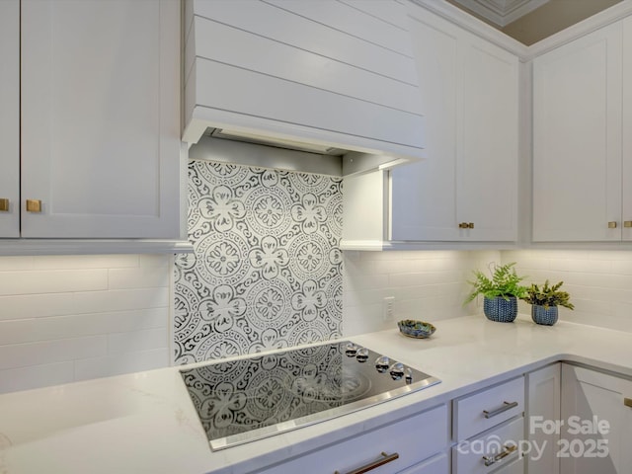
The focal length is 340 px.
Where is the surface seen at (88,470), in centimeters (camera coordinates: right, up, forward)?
(-49, -51, 74)

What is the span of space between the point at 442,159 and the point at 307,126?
0.81 m

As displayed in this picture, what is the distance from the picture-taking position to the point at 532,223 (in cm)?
192

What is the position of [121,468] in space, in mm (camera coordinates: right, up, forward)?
(-423, -505, 750)

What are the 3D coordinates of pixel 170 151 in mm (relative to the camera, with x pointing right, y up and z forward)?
(-430, 252, 1016)

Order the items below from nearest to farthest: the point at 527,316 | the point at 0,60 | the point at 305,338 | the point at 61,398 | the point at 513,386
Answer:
the point at 0,60
the point at 61,398
the point at 513,386
the point at 305,338
the point at 527,316

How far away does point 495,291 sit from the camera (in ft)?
6.58

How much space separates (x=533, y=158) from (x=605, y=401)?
1.22m

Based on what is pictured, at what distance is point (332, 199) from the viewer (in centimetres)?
165

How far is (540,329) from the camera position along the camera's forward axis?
73.5 inches

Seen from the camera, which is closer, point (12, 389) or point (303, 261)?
point (12, 389)

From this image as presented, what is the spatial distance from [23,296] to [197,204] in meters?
0.61

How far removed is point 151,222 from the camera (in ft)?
3.23

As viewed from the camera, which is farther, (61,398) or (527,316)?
(527,316)

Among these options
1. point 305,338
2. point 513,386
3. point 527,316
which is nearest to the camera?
point 513,386

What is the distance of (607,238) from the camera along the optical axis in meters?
1.65

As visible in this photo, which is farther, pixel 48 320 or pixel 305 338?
pixel 305 338

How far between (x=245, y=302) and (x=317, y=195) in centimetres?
59

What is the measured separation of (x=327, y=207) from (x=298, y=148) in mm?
312

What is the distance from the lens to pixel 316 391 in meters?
1.11

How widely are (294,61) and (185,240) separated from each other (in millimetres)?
637

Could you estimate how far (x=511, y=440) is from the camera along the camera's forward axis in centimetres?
134

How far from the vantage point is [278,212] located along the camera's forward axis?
1.51 meters
